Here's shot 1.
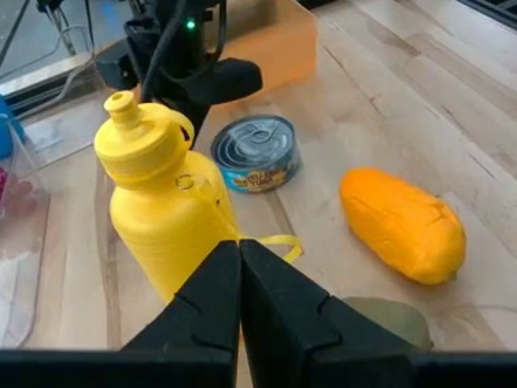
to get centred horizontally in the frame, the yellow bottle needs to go right.
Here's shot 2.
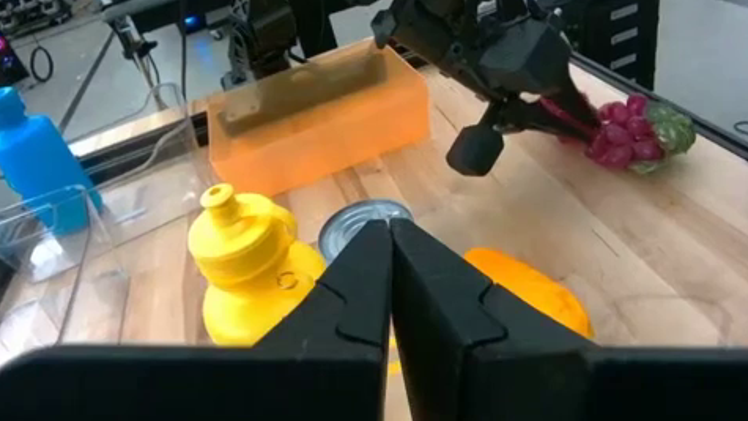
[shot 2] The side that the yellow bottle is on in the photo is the left.
